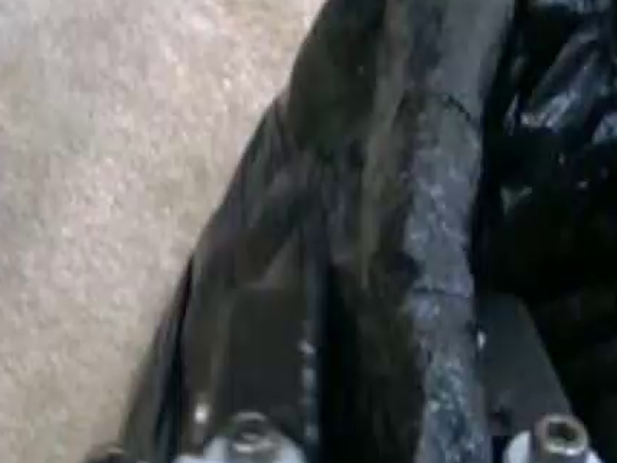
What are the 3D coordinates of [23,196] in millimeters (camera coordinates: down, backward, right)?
(-13, -346, -139)

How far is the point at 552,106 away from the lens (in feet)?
0.544

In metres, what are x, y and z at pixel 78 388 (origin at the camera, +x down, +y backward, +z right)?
(0.055, -0.326, -0.107)

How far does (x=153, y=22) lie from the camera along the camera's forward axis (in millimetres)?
419

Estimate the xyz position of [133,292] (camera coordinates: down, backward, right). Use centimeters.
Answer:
(2.3, -35.5, -8.7)

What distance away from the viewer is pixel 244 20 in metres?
0.450

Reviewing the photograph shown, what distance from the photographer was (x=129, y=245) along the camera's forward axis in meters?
0.362

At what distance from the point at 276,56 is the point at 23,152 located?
0.544ft

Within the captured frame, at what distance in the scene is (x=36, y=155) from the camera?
1.172ft

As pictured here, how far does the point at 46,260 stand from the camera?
0.340m

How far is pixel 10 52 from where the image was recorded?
1.215ft

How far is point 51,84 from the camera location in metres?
0.374

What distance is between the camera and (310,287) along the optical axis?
0.371ft
